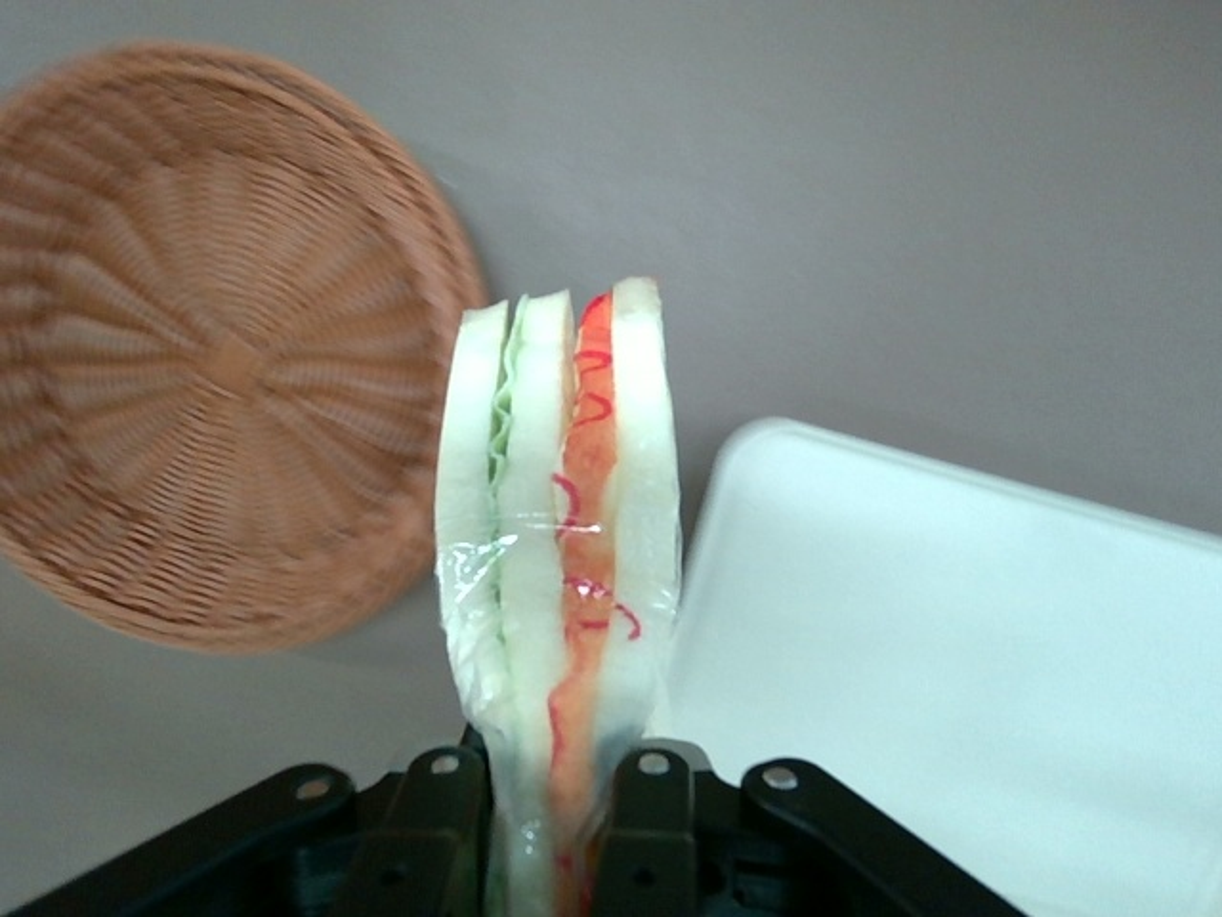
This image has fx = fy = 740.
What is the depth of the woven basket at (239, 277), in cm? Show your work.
Physical size ≈ 28.8 cm
Opposite edges: (242, 54), (242, 650)
Size in pixels = 650 - 54 = 596 px
Distance from the camera = focal length * physical size / size in pixels = 740 * 28.8 / 596 = 35.8 cm
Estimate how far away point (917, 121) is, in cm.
38.5
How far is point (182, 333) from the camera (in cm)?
39.6
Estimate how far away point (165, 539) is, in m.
0.418
